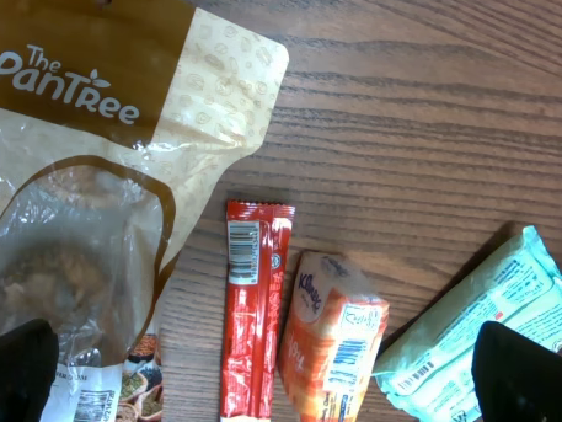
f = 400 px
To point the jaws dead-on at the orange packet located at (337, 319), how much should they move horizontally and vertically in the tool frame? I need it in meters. 0.034 m right, 0.048 m down
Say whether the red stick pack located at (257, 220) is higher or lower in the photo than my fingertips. Higher
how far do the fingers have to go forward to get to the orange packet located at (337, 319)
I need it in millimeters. About 60 mm
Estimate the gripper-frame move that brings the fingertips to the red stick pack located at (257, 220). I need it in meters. 0.001 m left, 0.022 m down, 0.101 m forward
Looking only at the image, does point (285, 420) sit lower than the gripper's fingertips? Yes
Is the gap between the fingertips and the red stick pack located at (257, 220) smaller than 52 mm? No
